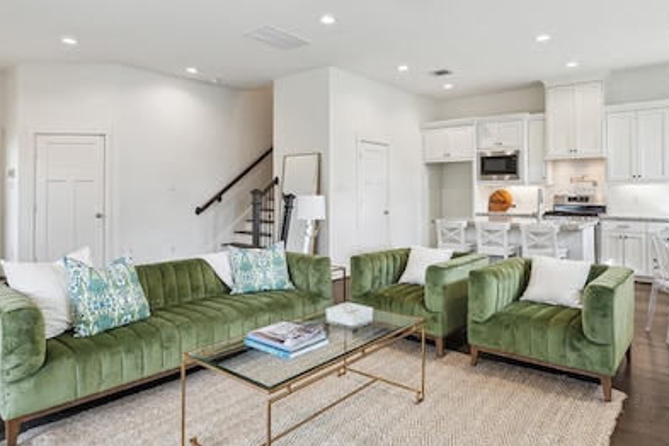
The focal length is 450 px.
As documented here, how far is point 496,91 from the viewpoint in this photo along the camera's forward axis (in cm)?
765

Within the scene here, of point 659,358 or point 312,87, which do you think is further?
point 312,87

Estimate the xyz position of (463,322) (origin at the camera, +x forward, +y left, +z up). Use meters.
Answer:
(3.64, -1.02, -0.78)

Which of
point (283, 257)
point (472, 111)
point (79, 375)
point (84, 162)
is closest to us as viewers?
point (79, 375)

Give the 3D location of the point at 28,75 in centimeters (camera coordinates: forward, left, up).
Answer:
(587, 401, 194)

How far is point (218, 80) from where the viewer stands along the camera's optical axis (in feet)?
22.5

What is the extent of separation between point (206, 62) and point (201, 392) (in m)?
4.46

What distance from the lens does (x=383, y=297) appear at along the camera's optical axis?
3653mm

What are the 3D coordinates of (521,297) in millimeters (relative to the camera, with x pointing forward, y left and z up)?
(3421, -1401, -544)

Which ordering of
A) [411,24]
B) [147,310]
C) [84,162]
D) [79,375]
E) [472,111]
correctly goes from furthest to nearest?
[472,111], [84,162], [411,24], [147,310], [79,375]

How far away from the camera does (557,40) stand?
5.01 meters

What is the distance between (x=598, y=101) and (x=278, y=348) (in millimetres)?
6217

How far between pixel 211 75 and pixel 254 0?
2.80 m

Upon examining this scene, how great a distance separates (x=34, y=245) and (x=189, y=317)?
432 cm

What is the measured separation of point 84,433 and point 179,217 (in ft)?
15.6

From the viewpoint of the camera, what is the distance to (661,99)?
616 cm

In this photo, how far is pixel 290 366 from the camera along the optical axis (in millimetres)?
2105

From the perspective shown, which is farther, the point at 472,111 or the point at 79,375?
the point at 472,111

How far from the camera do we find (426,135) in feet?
26.2

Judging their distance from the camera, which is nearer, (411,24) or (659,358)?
(659,358)

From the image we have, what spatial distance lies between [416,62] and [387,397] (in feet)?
15.0

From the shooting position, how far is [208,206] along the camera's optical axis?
23.6 feet

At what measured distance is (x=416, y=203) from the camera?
7.94 meters
